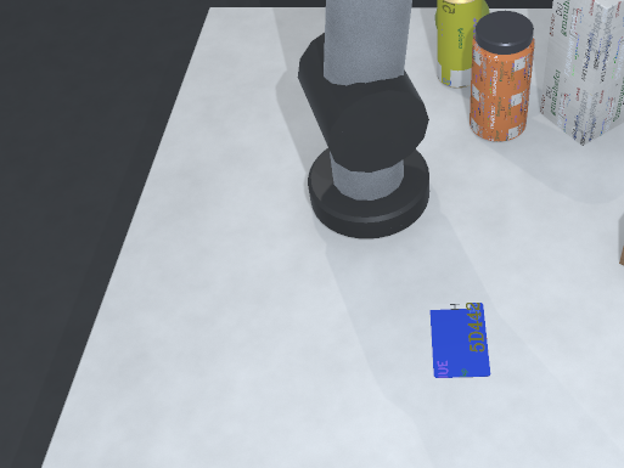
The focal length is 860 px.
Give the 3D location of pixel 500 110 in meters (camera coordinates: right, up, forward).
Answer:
(0.214, 0.141, 0.968)

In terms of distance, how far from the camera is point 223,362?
2.814ft

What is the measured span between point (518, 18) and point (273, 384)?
18.54 inches

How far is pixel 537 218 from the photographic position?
93.1 cm

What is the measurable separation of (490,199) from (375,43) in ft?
0.876

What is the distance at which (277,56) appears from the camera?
3.813 ft

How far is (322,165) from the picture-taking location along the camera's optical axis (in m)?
0.970

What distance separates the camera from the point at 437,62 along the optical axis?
1078 millimetres

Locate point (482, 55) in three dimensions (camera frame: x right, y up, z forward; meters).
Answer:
(0.184, 0.194, 0.925)

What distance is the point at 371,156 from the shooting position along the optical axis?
854 mm

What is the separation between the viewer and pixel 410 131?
0.844 meters

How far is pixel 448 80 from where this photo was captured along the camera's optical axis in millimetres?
1074

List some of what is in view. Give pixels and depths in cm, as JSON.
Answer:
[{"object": "box", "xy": [595, 46], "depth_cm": 89.0}]
